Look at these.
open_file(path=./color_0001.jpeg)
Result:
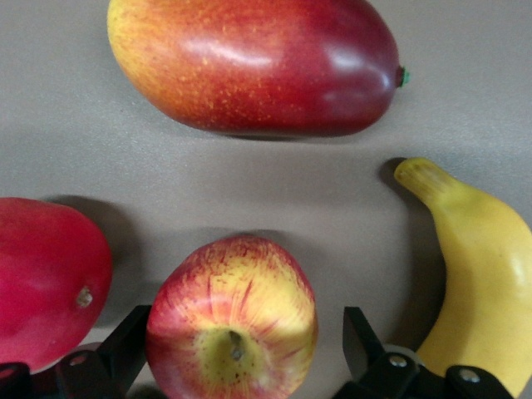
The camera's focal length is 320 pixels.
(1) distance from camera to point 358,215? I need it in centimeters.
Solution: 17.6
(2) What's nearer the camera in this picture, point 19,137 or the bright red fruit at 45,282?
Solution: bright red fruit at 45,282
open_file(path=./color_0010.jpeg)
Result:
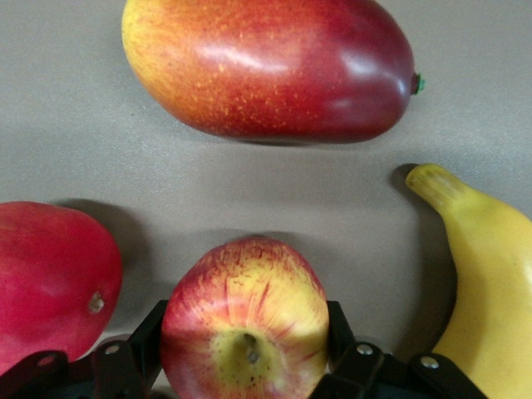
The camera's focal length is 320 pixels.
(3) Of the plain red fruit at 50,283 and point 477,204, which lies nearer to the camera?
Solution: plain red fruit at 50,283
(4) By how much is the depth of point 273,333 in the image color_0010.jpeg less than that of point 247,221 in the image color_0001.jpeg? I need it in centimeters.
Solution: 5.7
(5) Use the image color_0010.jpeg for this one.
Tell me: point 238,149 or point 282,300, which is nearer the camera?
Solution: point 282,300
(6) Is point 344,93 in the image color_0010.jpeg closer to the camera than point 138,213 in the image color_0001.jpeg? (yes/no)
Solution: yes
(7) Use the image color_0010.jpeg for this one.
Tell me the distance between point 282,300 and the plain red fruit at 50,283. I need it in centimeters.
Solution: 8.7
